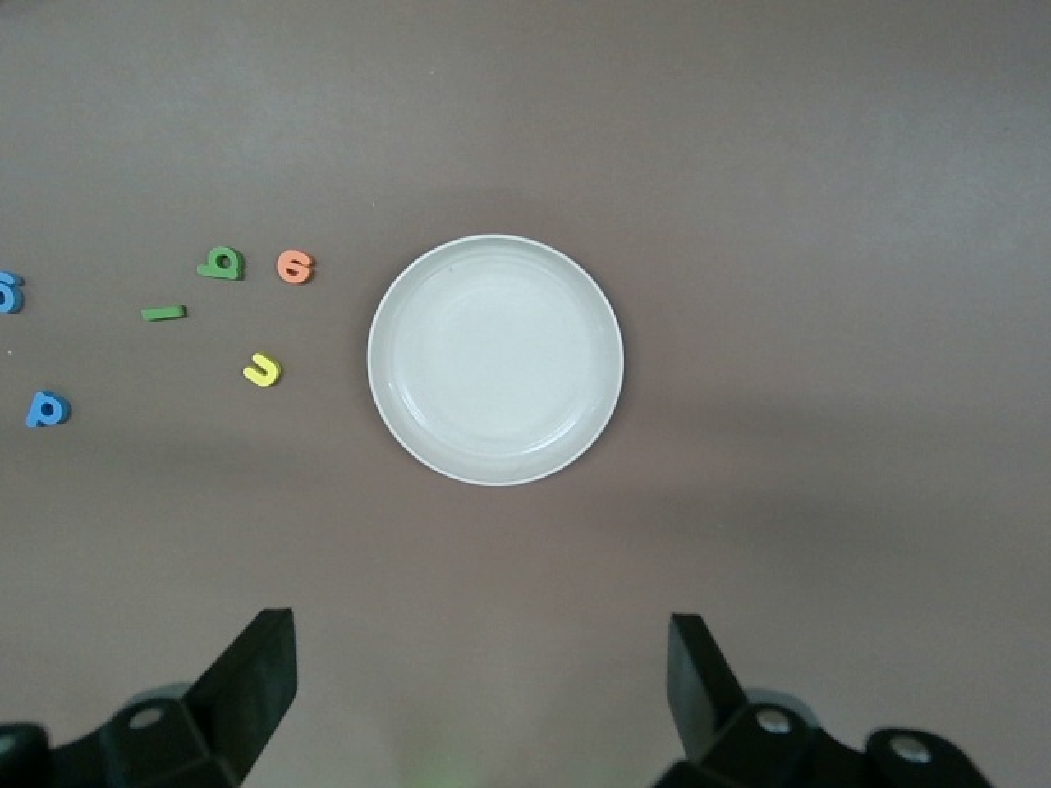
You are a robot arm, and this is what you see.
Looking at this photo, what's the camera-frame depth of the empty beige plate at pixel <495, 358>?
I'd say 51.6 cm.

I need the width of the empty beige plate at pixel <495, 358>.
Close to 20.0 cm.

